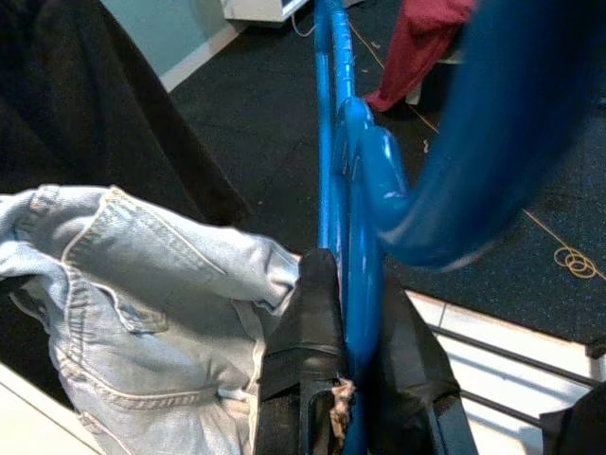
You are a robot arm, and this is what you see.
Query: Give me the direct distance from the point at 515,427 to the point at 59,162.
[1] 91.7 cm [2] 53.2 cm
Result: [1] 91.7 cm
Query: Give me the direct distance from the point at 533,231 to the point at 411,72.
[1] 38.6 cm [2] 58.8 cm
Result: [2] 58.8 cm
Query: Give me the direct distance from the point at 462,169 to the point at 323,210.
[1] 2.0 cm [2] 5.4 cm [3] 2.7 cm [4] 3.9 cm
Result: [2] 5.4 cm
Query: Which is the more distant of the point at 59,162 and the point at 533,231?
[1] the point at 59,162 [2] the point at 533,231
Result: [2] the point at 533,231
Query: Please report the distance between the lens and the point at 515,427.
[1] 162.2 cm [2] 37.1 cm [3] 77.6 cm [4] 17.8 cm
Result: [3] 77.6 cm
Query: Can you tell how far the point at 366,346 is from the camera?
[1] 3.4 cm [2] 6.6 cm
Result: [2] 6.6 cm
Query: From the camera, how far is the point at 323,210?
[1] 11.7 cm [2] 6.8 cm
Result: [1] 11.7 cm
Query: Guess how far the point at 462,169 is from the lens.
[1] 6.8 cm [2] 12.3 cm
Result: [1] 6.8 cm
